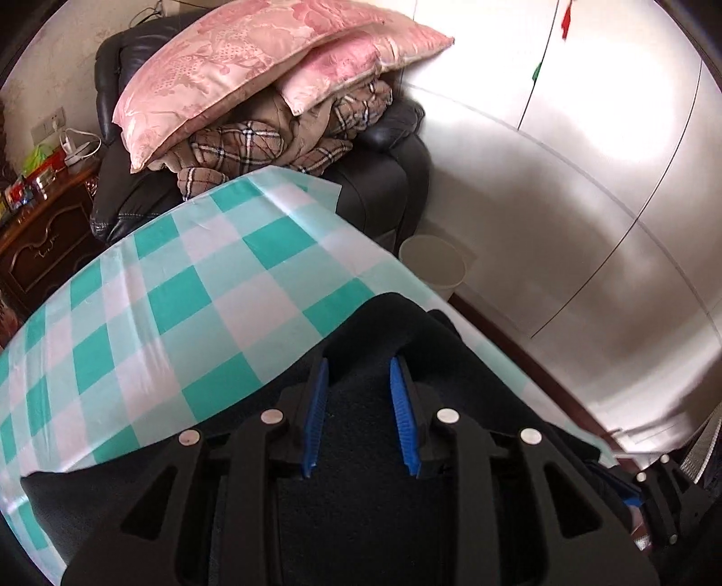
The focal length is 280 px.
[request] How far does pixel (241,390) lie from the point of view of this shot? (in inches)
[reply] 6.7 in.
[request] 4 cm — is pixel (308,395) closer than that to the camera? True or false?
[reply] False.
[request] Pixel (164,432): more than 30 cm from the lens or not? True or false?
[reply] False.
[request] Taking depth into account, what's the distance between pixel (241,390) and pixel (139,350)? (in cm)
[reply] 10.4 cm.
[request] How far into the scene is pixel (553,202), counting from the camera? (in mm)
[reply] 590 mm.
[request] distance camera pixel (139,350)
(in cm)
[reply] 17.3 cm.
